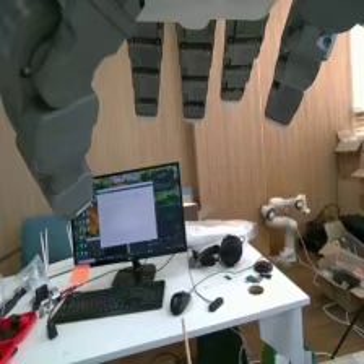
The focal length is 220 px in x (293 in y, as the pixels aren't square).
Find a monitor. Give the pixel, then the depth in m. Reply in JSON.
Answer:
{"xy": [130, 215], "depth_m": 1.068}

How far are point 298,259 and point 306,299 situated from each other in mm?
2269

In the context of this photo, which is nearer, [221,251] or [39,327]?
[39,327]

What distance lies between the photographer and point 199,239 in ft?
3.721

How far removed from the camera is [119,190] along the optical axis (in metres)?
1.076

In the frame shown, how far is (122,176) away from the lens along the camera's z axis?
108.0cm

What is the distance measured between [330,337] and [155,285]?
152.5 cm

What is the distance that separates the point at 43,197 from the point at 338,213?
3.837 m

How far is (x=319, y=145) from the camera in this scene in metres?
2.961

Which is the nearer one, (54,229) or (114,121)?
(54,229)

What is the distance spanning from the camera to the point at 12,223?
2.641 m

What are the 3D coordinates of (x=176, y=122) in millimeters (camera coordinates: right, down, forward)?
(-103, -561, 2832)

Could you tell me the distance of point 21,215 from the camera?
2.651m

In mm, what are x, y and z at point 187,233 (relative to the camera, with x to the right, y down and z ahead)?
(17, 199, 1137)

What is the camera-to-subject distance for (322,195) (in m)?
3.014

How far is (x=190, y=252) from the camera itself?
1.248m

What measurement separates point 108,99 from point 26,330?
226.3 cm
